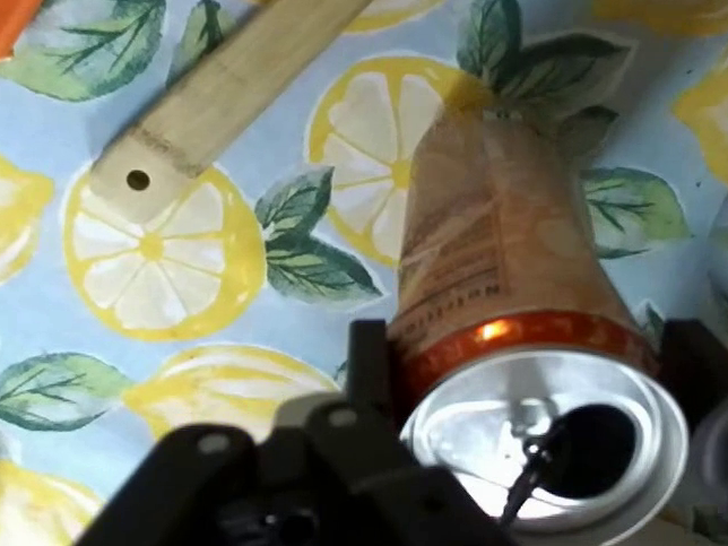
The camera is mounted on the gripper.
Depth comparison of the spot at pixel <336, 3> and the spot at pixel <289, 288>: the farther is the spot at pixel <289, 288>.
The spot at pixel <9, 85> has a depth from the camera of 27.2 cm.
The distance between the lens and the spot at pixel <2, 45> is 25.9 cm.
The distance between the lens and the spot at pixel <109, 228> is 29.5 cm.
The distance between the camera and the spot at pixel <303, 192> comes out to 29.1 cm.
The range from the camera to the spot at pixel <707, 105> is 28.2 cm.
Between the spot at pixel <109, 228> and the spot at pixel <303, 192>, the distance is 7.0 cm.
